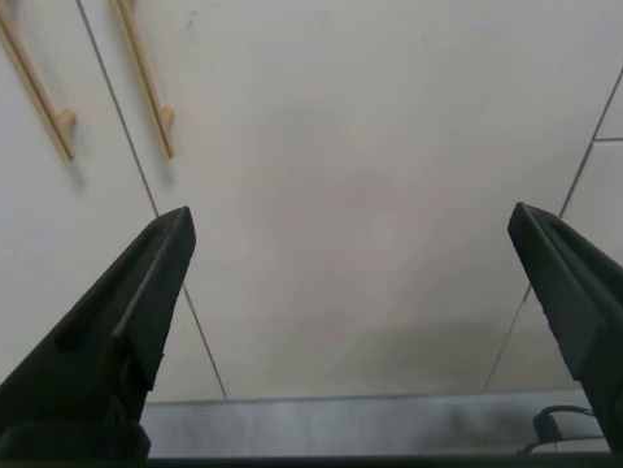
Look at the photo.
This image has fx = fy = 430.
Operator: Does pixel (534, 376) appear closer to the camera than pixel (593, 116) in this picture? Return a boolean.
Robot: False
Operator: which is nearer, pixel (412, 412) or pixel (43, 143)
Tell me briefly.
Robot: Pixel (43, 143) is the nearer one.
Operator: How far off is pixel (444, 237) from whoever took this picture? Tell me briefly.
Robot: I'd say 418 millimetres.
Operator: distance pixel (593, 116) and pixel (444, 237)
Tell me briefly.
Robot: Around 163 millimetres, point to point.
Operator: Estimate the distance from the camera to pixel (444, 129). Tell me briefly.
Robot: 333 millimetres.
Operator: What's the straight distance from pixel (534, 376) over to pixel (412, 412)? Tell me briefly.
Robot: They're about 223 millimetres apart.
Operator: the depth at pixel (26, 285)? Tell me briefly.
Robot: That's 450 millimetres.
